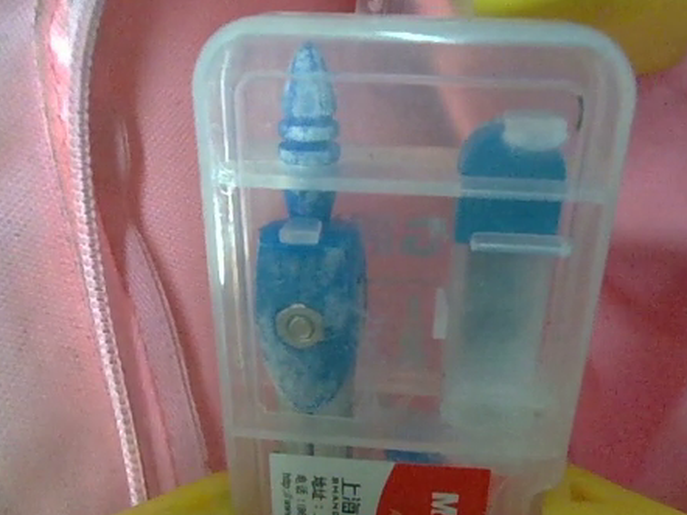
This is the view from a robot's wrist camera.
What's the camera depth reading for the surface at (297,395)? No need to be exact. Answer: About 7 cm.
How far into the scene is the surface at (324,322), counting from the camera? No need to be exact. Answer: About 7 cm.
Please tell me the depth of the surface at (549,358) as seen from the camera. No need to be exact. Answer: About 7 cm.
